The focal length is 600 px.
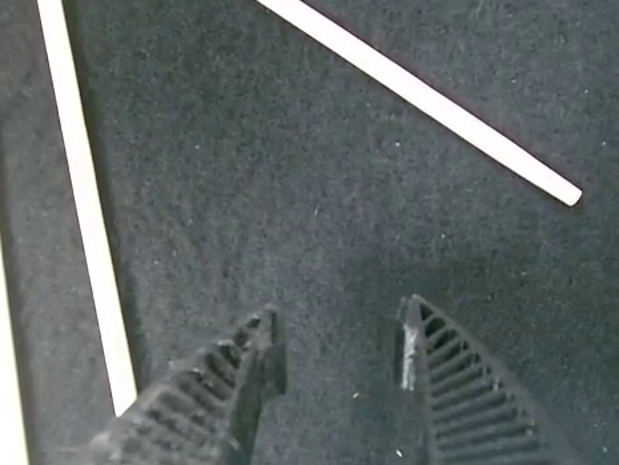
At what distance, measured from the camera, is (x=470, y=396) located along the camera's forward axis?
105 mm

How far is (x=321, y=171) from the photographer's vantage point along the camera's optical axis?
0.526 feet

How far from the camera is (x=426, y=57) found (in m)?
0.160

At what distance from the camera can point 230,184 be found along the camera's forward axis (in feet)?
0.529

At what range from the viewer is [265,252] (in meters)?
0.160

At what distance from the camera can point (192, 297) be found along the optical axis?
16.1 cm

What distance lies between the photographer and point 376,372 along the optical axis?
0.158m

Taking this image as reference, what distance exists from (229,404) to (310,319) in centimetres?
6.1

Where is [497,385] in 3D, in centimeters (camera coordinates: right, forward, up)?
(3.3, 10.6, -2.7)

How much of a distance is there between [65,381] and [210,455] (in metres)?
0.088

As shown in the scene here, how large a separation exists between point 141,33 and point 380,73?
64mm

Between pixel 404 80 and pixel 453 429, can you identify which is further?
pixel 404 80

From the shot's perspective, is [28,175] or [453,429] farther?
[28,175]

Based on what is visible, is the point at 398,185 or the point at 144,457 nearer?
the point at 144,457

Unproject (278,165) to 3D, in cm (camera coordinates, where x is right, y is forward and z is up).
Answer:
(-0.8, 16.1, 1.8)

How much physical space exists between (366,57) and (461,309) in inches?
2.79

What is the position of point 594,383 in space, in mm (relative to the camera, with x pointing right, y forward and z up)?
(74, 155, -39)

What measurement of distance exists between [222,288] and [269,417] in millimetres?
36

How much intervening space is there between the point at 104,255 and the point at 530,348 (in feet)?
0.377

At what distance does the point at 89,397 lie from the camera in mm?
161

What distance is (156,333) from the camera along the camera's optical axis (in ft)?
0.528
